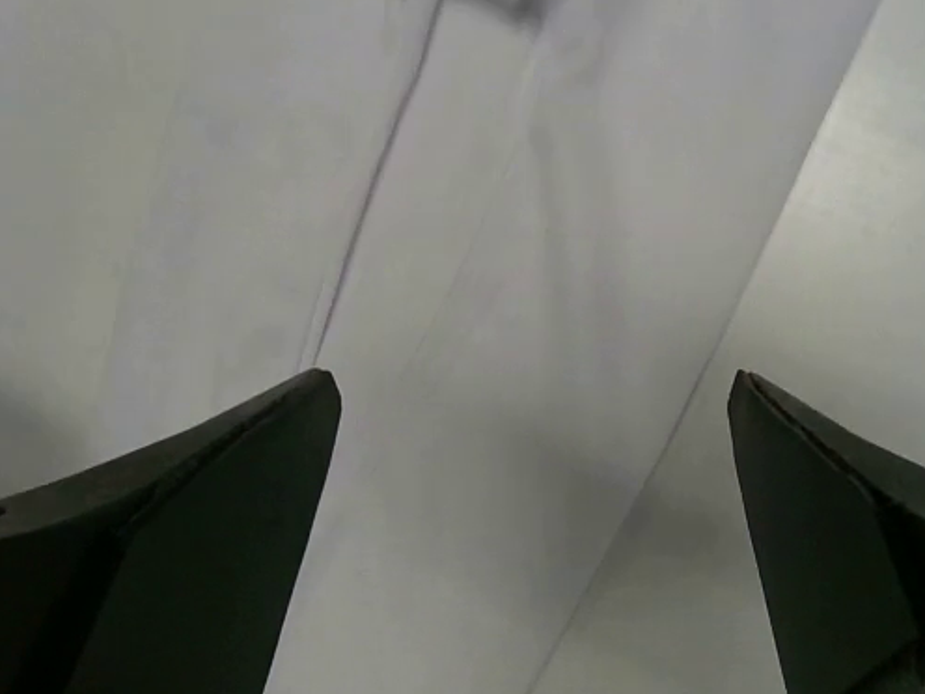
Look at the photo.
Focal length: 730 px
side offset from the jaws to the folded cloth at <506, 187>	Left by 1.6 cm
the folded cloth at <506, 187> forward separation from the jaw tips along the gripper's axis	12.2 cm
